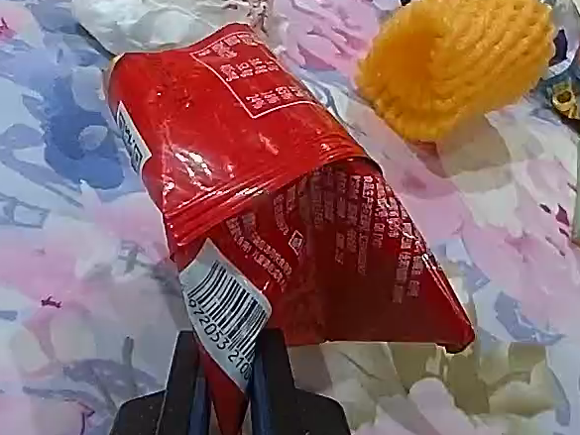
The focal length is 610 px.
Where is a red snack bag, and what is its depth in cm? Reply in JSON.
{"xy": [281, 207], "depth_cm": 10.6}
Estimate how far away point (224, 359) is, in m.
0.103
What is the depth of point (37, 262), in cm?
14.4
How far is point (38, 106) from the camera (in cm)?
17.8
